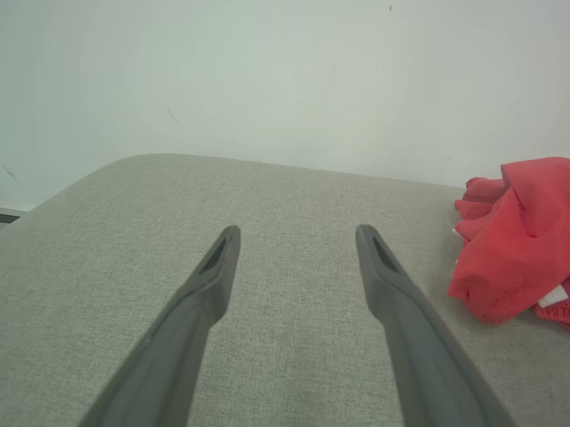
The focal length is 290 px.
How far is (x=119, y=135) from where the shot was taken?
0.655 metres

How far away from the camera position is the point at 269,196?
36.3cm

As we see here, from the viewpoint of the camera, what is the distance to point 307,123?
59.3 cm

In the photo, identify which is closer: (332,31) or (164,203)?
(164,203)

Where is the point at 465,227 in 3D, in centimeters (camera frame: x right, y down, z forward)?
(17.4, 1.3, 26.8)

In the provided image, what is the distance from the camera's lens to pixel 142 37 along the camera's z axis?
1.824 ft

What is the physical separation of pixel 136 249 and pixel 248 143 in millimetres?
409

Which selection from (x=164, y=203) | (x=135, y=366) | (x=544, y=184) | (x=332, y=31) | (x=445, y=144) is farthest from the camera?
(x=445, y=144)

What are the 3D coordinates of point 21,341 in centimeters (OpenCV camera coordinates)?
(-18.2, 8.8, 19.1)

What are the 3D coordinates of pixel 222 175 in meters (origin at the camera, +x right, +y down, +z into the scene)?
(-0.088, -0.053, 0.411)

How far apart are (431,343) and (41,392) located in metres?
0.225

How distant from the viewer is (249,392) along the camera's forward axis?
0.172m

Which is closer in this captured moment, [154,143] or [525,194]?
[525,194]

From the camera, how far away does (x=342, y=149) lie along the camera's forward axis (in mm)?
610

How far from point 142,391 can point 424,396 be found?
2.28 inches

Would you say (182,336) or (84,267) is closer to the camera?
(182,336)

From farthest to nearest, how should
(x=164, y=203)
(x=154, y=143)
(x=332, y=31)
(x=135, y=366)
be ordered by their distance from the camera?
(x=154, y=143) > (x=332, y=31) > (x=164, y=203) > (x=135, y=366)

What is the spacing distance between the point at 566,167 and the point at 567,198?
0.126 ft

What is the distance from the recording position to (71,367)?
0.179 m

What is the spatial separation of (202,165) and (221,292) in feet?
1.257

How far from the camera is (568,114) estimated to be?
0.523 meters

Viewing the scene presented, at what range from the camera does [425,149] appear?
590 millimetres

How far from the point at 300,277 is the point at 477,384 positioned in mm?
192
